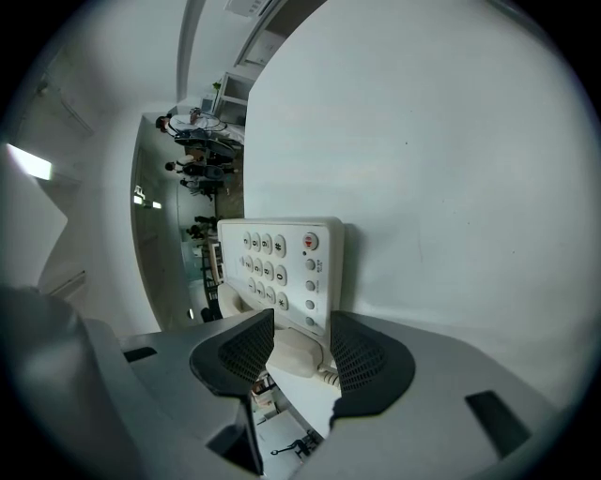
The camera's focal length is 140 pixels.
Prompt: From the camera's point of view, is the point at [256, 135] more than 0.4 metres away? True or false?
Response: False.

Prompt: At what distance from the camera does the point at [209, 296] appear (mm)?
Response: Around 2417 millimetres.

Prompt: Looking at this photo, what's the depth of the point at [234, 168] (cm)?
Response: Around 308.7 centimetres.

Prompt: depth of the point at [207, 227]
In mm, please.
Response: Around 5390 millimetres.

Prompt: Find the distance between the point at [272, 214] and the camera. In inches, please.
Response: Around 8.7 inches.

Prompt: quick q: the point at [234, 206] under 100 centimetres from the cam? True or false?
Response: False.

